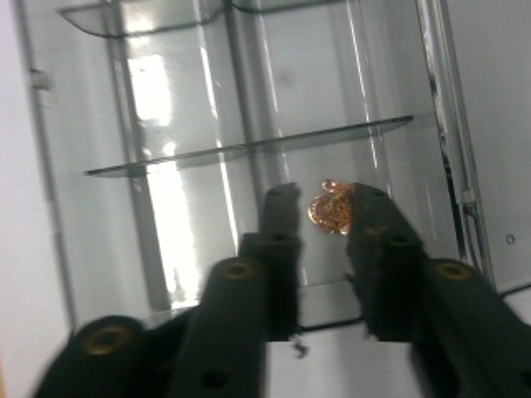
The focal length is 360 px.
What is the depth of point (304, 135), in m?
0.150
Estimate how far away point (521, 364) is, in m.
0.050
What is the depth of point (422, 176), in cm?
15.1
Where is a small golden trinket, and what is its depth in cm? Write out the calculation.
Pixel: (331, 208)
Opposite edges: (327, 231), (333, 181)
Span in pixels = √((333 − 327)² + (231 − 181)²) = 50 px
Physical span ≈ 2.1 cm
Depth = focal length × physical span ÷ span in pixels = 360 × 2.1 ÷ 50 = 15.1 cm
